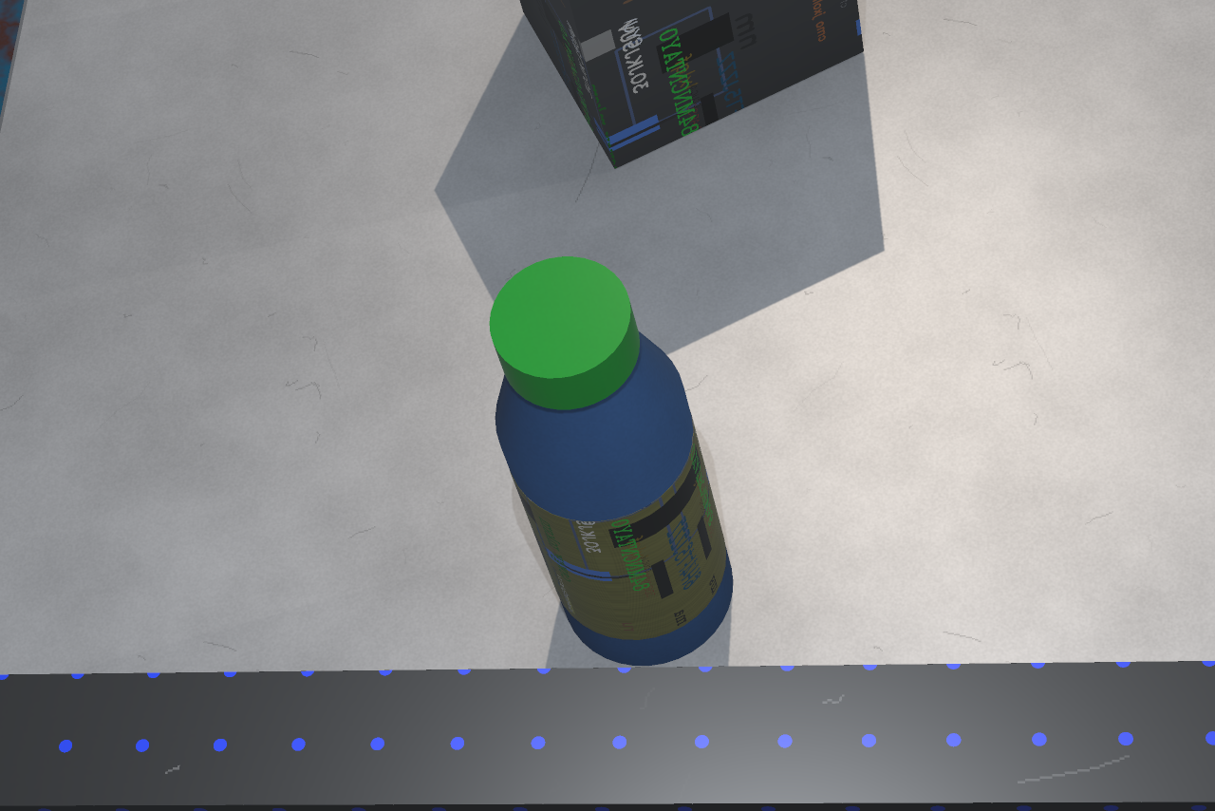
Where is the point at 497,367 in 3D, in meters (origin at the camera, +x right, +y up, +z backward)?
(-0.029, 0.010, -0.732)

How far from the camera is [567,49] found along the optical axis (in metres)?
0.740

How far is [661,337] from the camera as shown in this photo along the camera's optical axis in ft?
2.393

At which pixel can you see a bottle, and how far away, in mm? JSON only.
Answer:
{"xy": [607, 464], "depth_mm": 602}

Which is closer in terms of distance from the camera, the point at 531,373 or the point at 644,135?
the point at 531,373

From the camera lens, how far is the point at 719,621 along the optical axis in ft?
2.243

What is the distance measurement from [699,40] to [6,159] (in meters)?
0.206

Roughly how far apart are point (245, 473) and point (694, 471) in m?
0.151

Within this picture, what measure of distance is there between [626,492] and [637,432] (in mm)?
16

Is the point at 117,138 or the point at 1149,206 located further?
the point at 117,138

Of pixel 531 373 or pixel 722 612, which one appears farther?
pixel 722 612

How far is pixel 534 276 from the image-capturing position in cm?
59.1

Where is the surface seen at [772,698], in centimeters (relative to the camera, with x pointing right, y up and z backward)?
(2.2, -4.0, -37.9)

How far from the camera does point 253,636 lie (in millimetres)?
704

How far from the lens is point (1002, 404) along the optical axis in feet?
2.308

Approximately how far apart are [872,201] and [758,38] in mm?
53

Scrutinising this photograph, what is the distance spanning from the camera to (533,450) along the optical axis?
60.4 centimetres

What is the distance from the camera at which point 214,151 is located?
30.85 inches
